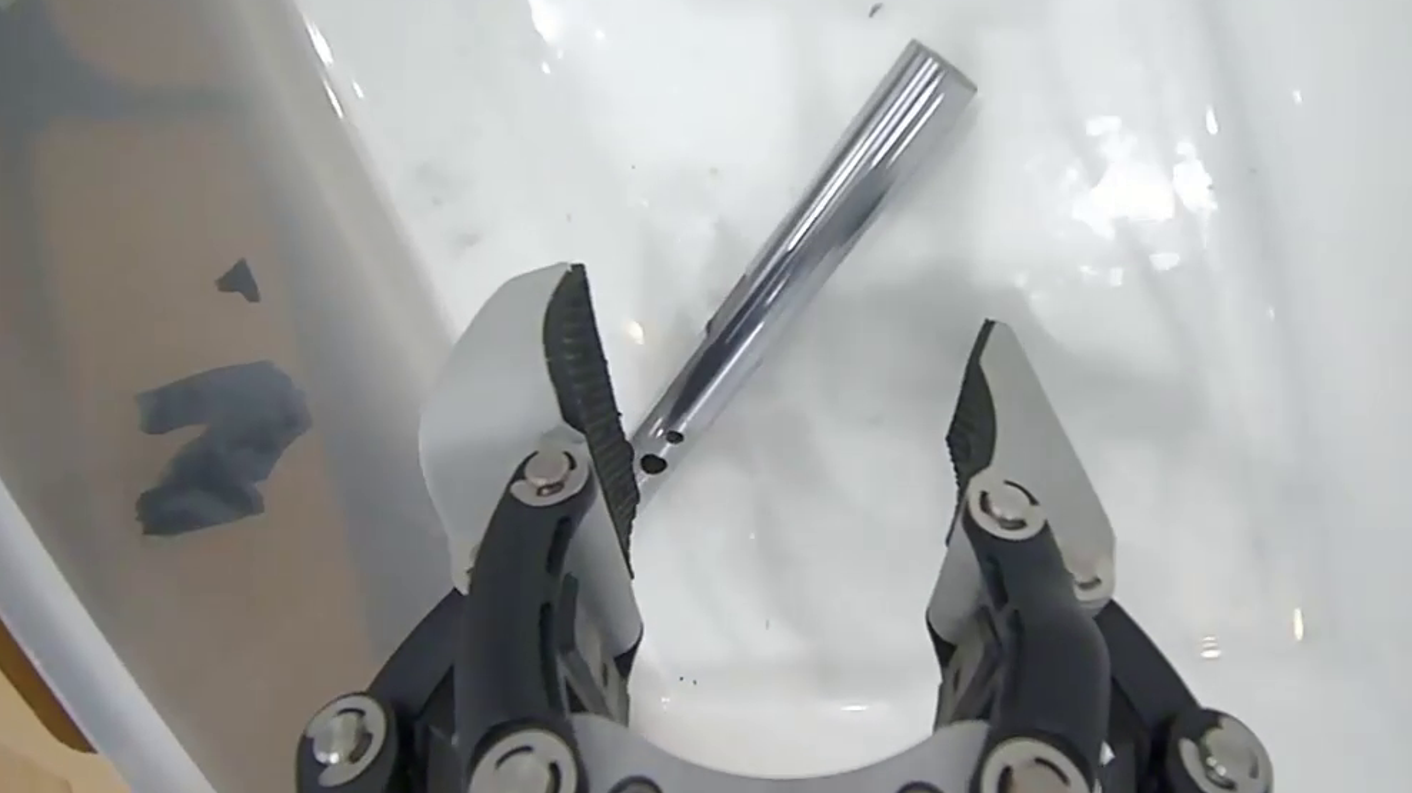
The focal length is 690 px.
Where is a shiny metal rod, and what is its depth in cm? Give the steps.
Pixel: (836, 207)
Edge pixels: (763, 246), (821, 288)
Size in the image = sqrt((821 - 763)^2 + (288 - 246)^2) = 72 px
True size: about 1.4 cm
Depth = focal length * true size / size in the image = 690 * 1.4 / 72 = 13.4 cm
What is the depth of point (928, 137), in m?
0.119
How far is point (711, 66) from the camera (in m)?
0.132
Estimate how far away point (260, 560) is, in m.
0.128
